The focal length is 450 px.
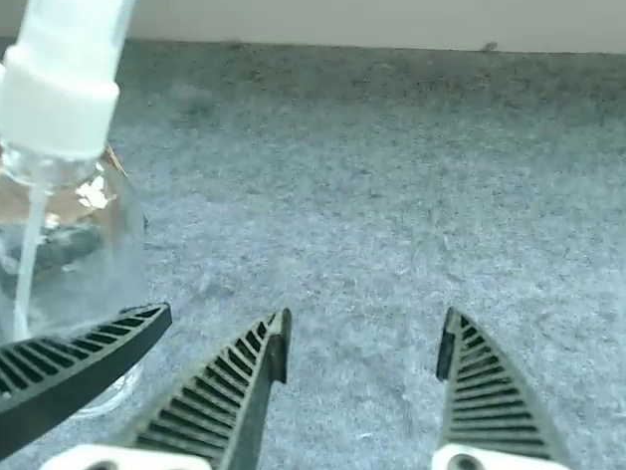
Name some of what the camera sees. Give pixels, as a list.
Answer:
- held bottle [57, 204]

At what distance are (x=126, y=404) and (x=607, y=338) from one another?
10.33 inches

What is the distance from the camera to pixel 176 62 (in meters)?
0.484

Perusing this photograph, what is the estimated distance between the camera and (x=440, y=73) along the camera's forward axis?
40.9cm

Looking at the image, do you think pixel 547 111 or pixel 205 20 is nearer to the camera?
pixel 547 111

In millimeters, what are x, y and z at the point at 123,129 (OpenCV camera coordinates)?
(-172, -96, 416)

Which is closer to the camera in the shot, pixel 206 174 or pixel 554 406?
pixel 554 406

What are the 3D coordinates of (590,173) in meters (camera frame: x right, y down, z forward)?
(0.195, -0.043, 0.310)

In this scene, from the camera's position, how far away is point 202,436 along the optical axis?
80mm

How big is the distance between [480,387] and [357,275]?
18.9 centimetres

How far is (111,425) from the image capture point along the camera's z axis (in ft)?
0.800

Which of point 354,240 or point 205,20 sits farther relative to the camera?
point 205,20

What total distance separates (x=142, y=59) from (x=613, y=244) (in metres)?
0.476

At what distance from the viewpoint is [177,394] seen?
86 millimetres

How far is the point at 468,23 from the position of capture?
417 millimetres

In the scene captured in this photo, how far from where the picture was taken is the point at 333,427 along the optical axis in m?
0.227

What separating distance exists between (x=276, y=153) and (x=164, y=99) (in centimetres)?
14.9

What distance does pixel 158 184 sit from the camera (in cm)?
36.3
